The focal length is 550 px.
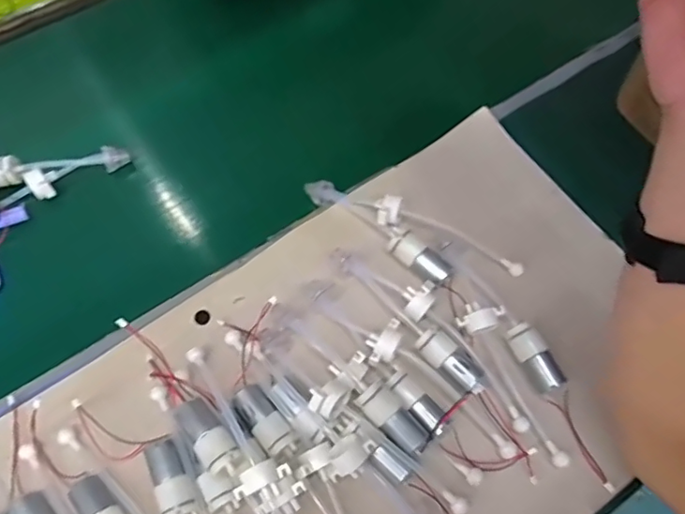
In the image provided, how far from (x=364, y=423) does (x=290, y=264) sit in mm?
158

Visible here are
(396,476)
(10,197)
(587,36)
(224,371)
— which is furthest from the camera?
(587,36)

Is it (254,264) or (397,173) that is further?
(397,173)

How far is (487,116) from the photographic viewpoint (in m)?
0.563

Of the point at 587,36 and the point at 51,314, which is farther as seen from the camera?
the point at 587,36

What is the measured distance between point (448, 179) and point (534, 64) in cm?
69.2

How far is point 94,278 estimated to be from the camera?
22.79 inches

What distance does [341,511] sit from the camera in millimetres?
397

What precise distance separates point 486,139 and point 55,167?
42.5 centimetres

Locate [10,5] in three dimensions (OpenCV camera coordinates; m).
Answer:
(-0.383, -0.289, 0.656)

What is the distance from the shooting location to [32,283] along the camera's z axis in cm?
53.0

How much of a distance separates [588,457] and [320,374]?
22.3 centimetres

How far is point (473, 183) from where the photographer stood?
0.554 meters

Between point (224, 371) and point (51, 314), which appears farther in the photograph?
point (51, 314)

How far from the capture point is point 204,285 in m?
0.488

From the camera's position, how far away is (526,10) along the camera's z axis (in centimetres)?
105.1

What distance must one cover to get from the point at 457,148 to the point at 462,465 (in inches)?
11.98

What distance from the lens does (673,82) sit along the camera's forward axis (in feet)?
0.914

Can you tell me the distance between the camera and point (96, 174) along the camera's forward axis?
23.22 inches

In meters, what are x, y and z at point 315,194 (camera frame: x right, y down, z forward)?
(-0.026, -0.058, 0.532)

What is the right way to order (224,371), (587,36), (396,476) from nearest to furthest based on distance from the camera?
(396,476), (224,371), (587,36)

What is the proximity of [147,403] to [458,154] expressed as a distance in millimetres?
370

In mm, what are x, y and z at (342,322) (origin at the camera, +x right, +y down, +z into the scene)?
(0, 56, 463)
